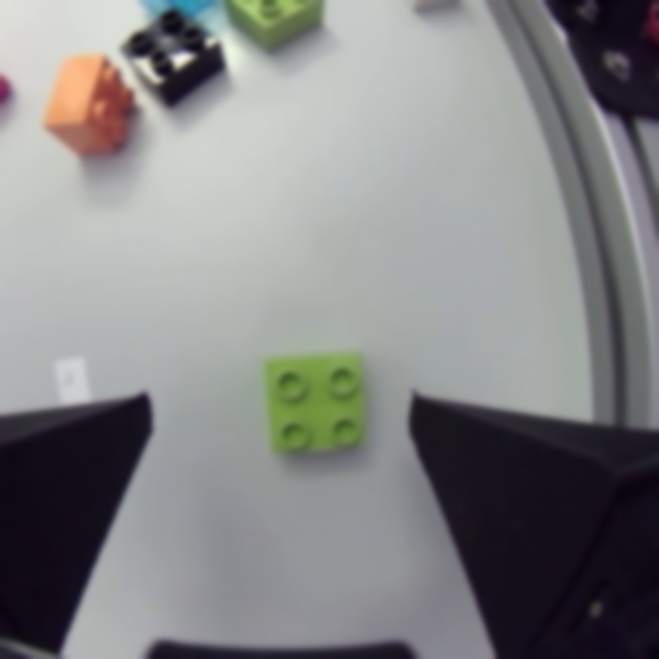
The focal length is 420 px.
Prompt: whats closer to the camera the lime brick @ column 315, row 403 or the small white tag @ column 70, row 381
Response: the lime brick

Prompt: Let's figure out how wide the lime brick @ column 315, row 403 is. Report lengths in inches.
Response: 1.2 in

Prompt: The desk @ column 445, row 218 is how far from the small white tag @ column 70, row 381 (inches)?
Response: 6.4 in

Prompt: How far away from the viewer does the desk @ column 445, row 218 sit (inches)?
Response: 5.9 in

